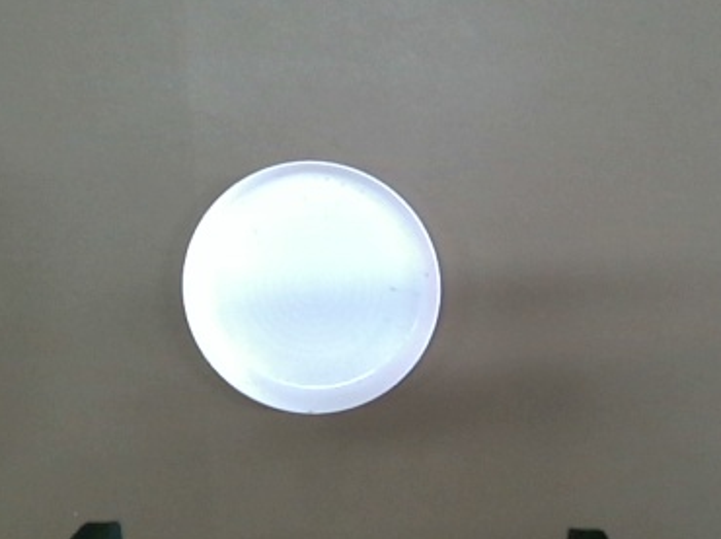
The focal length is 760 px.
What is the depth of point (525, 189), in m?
0.552
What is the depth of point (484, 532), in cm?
59.3
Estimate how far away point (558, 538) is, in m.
0.595
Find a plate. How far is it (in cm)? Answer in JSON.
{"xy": [312, 273], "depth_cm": 55.6}
